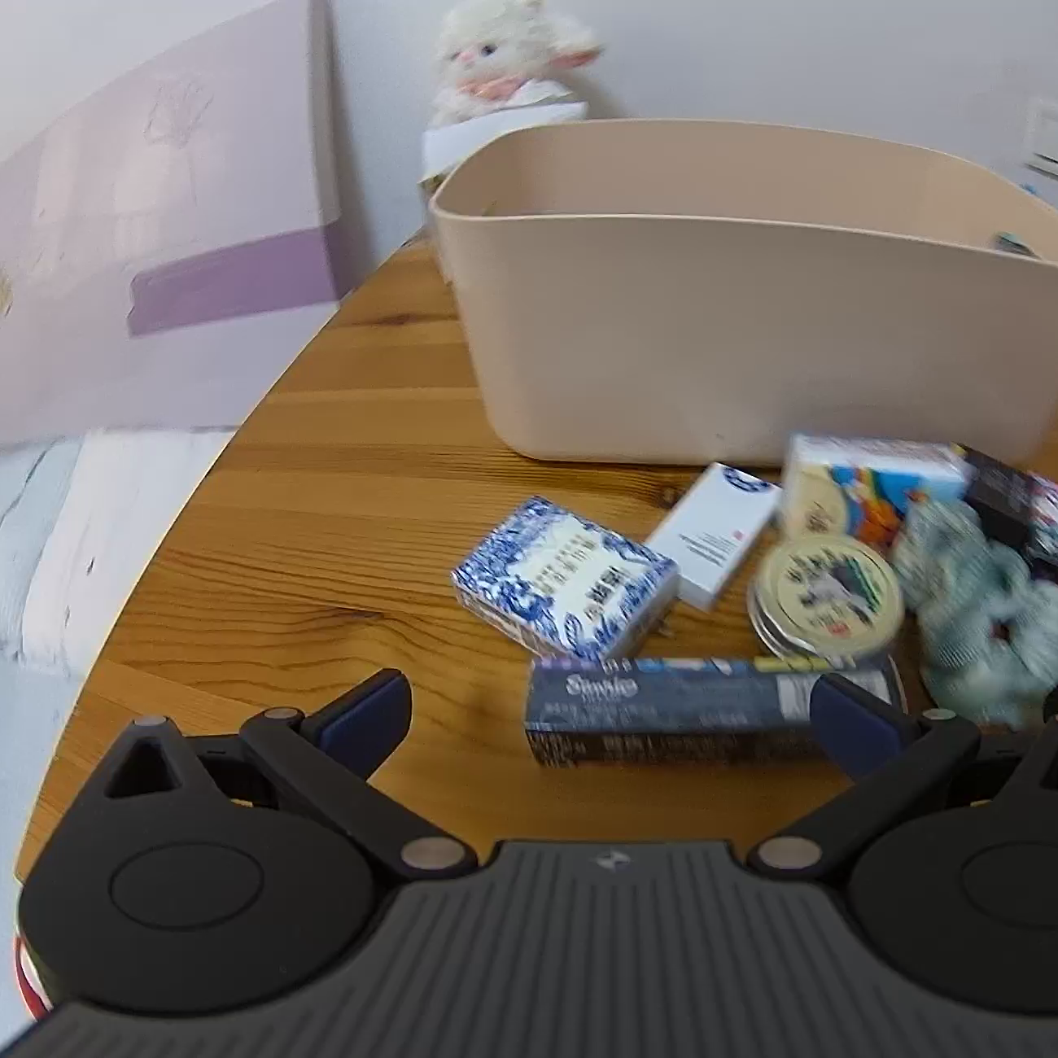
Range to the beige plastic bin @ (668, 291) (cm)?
Roughly 18.5 centimetres.

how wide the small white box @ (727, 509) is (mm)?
Roughly 32 millimetres.

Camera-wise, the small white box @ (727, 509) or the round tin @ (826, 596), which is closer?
The round tin.

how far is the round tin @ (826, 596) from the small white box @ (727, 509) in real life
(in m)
Roughly 0.054 metres.

